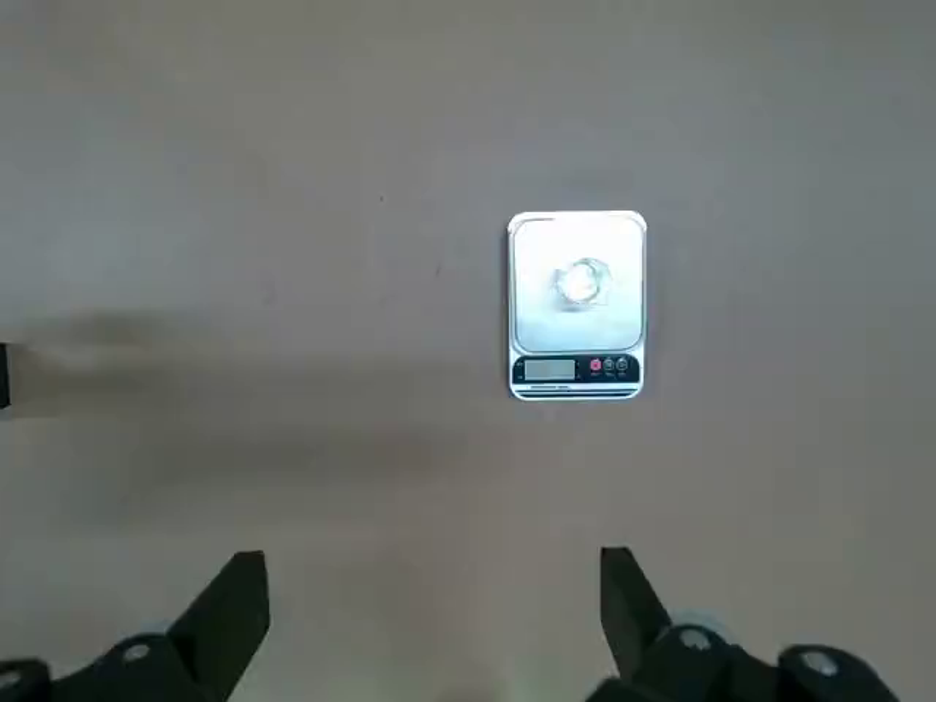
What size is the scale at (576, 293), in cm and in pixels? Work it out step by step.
True span: about 20.2 cm
Opposite edges: (576, 212), (576, 399)
Span in the image = 399 - 212 = 187 px
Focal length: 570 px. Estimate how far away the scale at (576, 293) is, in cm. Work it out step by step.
Distance from the camera = focal length * true span / span in the image = 570 * 20.2 / 187 = 61.6 cm
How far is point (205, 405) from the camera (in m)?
0.66
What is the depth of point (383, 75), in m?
0.60
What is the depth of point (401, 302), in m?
0.64
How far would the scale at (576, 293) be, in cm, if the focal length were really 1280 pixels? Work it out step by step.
Distance from the camera = focal length * true span / span in the image = 1280 * 20.2 / 187 = 138.3 cm
